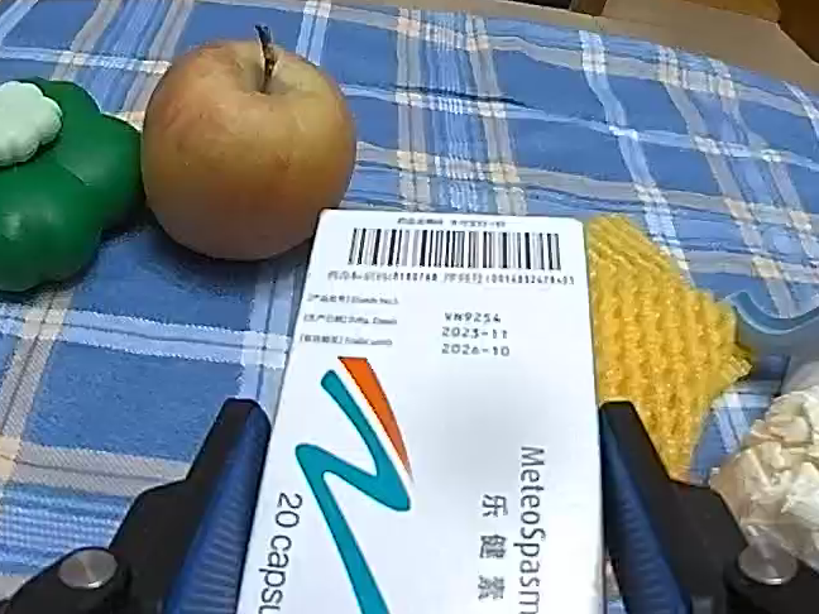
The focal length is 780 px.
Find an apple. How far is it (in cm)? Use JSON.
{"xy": [247, 144], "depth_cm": 21.2}
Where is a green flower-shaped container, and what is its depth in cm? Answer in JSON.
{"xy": [29, 224], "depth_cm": 20.4}
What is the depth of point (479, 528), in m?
0.095
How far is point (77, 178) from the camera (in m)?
0.221
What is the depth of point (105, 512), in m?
0.166
